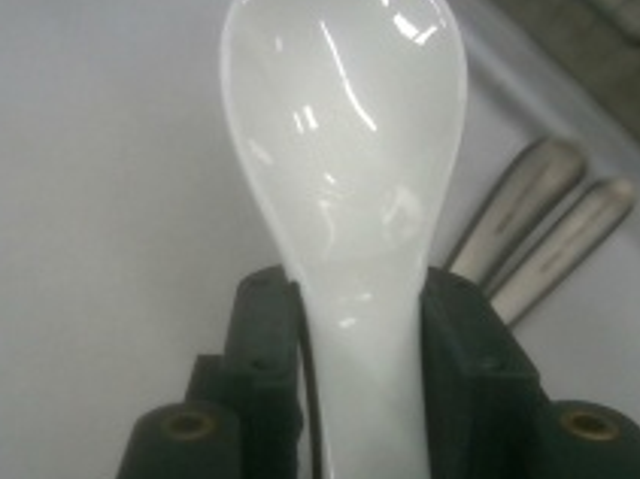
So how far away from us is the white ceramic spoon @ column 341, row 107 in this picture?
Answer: 8.9 centimetres
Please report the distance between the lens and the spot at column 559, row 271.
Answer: 18.5 centimetres
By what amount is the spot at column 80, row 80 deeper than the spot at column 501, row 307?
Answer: 3.3 centimetres
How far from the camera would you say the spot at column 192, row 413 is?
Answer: 6.8 centimetres
